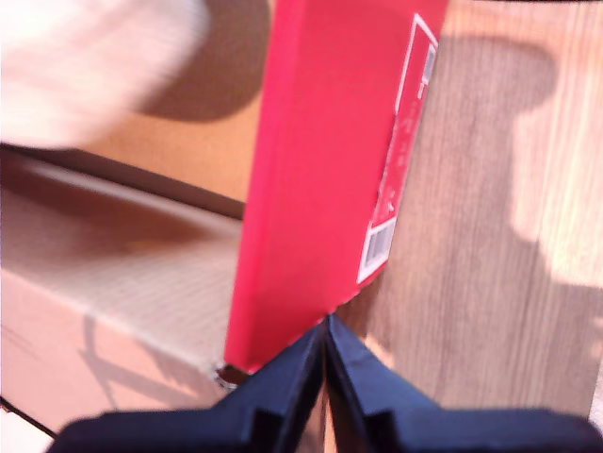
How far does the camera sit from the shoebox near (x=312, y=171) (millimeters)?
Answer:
96 mm
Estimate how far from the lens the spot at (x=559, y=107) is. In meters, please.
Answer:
0.148 m
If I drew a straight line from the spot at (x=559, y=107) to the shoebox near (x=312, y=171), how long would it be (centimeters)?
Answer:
10.4 cm
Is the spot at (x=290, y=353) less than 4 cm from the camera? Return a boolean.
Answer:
false
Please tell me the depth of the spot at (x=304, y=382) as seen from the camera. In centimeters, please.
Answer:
9.4 cm
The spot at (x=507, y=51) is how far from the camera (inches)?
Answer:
6.0 in
